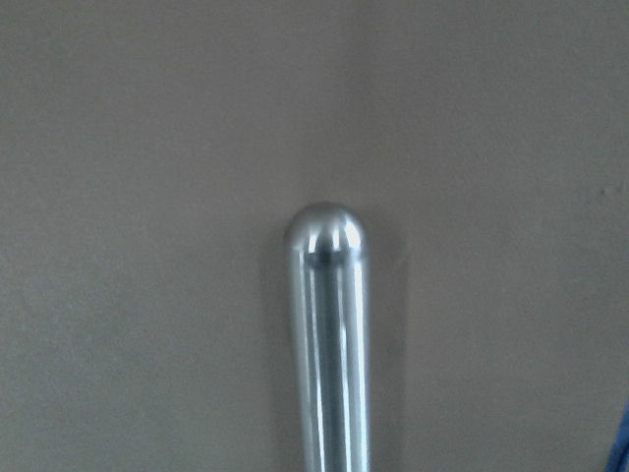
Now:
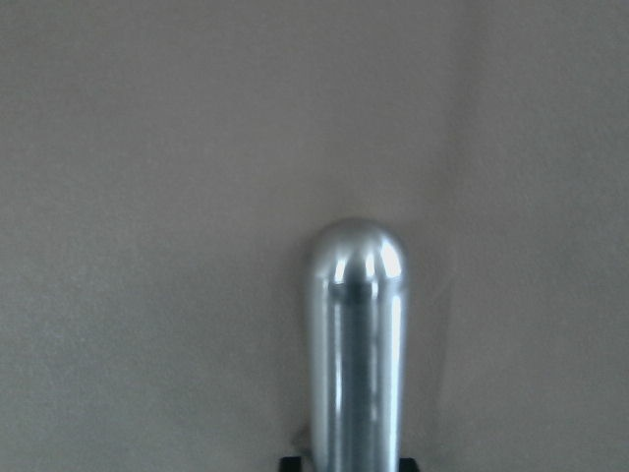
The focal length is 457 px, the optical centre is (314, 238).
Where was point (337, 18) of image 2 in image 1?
[305, 44]
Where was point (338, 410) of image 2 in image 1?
[316, 365]
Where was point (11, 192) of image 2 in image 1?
[44, 185]
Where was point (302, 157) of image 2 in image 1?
[281, 154]
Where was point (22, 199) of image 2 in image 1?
[53, 191]
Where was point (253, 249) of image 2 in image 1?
[243, 230]
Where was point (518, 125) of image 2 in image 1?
[452, 126]
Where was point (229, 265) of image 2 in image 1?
[223, 244]
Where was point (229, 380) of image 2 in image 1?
[225, 345]
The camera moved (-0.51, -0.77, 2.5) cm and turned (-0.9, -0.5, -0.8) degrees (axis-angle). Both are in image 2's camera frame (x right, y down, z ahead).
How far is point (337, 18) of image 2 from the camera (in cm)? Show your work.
In image 1: (305, 44)
Lens distortion: small
With the camera's turn undone = (305, 44) rotated by (0.9, 0.5, 0.8) degrees = (312, 35)
Disparity in x = 312 − 337 = -25 px
Pixels from centre = 312 − 314 = -2 px
Depth = (focal length × move right − pixels from centre × move ahead) / disparity = (457 × (-0.51) − (-2) × 2.5) / (-25) = (-233.07 − (-5)) / (-25) = -228.07 / (-25) = 9.1 cm
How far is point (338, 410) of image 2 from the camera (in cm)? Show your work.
In image 1: (316, 365)
Lens distortion: small
With the camera's turn undone = (316, 365) rotated by (0.9, 0.5, 0.8) degrees = (318, 357)
Disparity in y = 357 − 410 = -53 px
Pixels from centre = 357 − 238 = 119 px
Depth = (focal length × move down − pixels from centre × move ahead) / disparity = (457 × (-0.77) − 119 × 2.5) / (-53) = (-351.89 − 297.5) / (-53) = -649.39 / (-53) = 12.3 cm
